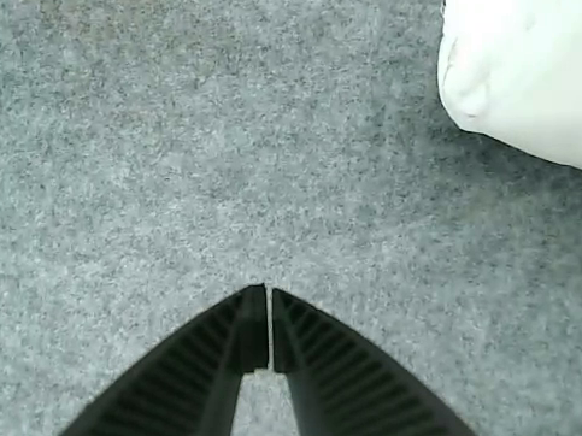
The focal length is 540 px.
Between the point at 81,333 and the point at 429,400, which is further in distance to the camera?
the point at 81,333

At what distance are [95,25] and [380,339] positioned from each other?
0.588ft

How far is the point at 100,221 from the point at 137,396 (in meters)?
0.162

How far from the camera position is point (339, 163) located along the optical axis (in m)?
0.219

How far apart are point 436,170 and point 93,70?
15.2 centimetres

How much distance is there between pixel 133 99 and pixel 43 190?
0.059 metres

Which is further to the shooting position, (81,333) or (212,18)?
(81,333)

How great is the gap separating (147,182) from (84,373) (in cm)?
9.2

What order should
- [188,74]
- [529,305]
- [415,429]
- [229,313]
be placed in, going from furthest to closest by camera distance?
[188,74] → [529,305] → [229,313] → [415,429]

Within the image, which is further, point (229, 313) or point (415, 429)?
point (229, 313)

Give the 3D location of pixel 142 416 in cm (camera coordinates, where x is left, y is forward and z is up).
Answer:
(2.4, 8.9, -3.2)

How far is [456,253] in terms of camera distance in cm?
21.2

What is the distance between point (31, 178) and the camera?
0.811ft

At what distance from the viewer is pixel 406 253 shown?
0.709 feet

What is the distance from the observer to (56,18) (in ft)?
0.783

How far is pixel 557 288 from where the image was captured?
20.6cm

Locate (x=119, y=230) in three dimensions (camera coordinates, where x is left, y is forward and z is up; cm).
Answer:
(7.5, 24.0, -0.6)

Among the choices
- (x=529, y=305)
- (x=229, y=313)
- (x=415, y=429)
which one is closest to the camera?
(x=415, y=429)

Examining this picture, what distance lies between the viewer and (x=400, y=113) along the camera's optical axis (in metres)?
0.213

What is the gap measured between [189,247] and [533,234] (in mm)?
139

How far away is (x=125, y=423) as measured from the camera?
0.287ft

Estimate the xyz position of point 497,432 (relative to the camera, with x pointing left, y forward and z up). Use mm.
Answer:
(-80, 213, -83)

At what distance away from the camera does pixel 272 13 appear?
0.719 ft
